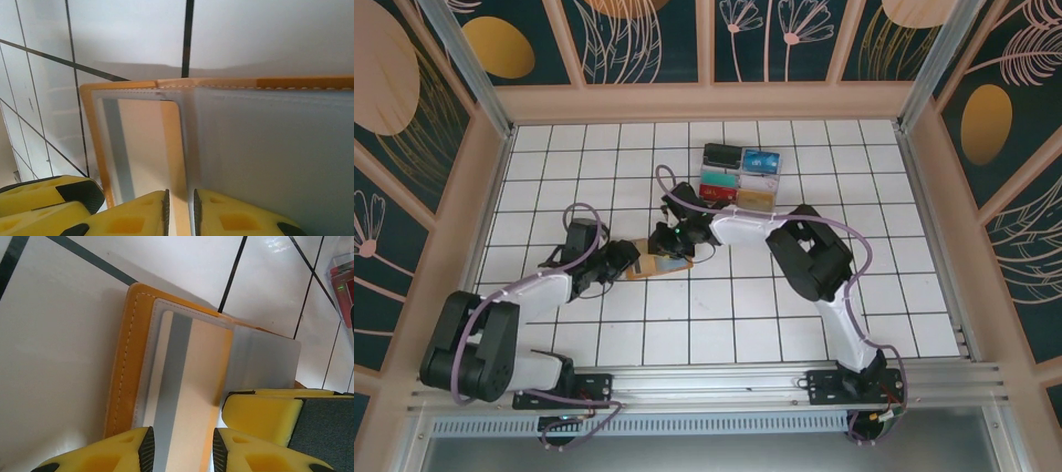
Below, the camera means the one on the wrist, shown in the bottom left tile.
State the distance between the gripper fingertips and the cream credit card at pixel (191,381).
3.1 cm
